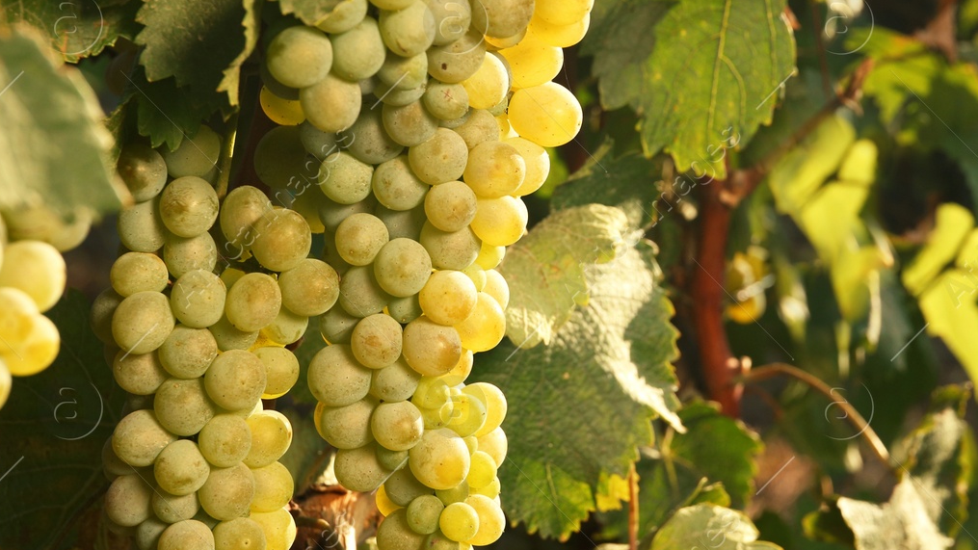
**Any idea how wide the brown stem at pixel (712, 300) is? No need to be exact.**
1cm

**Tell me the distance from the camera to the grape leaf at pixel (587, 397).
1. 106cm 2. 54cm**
2

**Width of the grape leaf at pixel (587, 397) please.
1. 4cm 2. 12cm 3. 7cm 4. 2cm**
3

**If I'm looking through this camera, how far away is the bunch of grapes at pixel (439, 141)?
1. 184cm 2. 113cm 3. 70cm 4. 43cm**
4

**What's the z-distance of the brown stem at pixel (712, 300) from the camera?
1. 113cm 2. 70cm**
2

